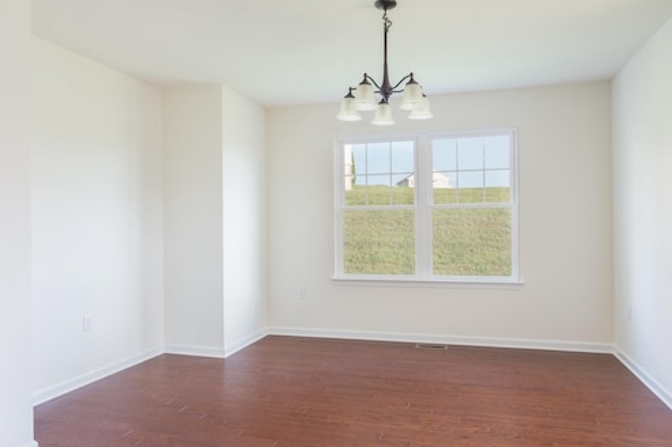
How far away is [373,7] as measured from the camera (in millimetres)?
2844

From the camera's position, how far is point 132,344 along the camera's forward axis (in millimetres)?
4226

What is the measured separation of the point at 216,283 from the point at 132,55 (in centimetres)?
205

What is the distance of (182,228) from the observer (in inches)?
179

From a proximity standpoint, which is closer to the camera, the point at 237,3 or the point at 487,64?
the point at 237,3

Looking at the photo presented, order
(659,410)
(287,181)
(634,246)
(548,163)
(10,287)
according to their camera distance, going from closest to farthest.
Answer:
(10,287) → (659,410) → (634,246) → (548,163) → (287,181)

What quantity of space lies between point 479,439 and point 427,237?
8.19 ft

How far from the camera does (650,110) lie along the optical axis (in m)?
3.26

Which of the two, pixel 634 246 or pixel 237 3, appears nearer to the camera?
pixel 237 3

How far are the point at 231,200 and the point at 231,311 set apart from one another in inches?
42.6

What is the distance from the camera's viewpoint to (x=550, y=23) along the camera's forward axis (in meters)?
3.04

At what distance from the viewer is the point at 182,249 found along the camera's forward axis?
14.9 ft

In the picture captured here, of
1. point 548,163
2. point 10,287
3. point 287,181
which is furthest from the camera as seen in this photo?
point 287,181

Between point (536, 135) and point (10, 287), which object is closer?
point (10, 287)

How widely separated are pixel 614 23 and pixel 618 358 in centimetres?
281

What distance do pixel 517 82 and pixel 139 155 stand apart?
11.6ft

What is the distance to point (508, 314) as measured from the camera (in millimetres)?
4522

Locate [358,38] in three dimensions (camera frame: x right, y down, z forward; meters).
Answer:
(0.16, -1.30, 3.31)

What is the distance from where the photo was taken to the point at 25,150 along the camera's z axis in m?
2.57

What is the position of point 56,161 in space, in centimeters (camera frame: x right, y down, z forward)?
(-204, -45, 353)

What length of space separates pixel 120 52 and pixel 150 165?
1126 millimetres

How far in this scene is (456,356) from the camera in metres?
4.26

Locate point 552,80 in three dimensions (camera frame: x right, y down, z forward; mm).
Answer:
(2005, -1316, 4242)
